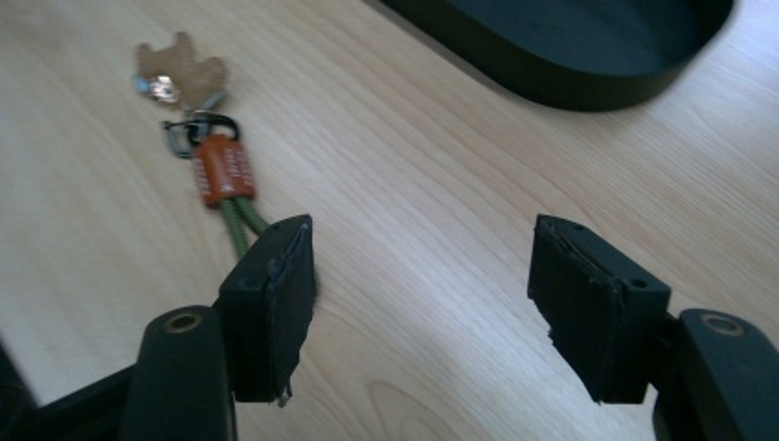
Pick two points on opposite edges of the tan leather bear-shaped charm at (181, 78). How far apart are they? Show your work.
Real size ≈ 4.2 cm
Edges: (181, 32), (181, 107)
Size in pixels = 107 − 32 = 75 px
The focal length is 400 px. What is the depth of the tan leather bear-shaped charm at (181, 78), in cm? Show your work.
Depth = focal length × real size ÷ size in pixels = 400 × 4.2 ÷ 75 = 22.4 cm
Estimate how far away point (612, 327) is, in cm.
6.9
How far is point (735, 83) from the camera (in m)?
0.23
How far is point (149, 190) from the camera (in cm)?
20.4
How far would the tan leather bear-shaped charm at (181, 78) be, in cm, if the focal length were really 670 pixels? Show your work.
Depth = focal length × real size ÷ size in pixels = 670 × 4.2 ÷ 75 = 37.5 cm
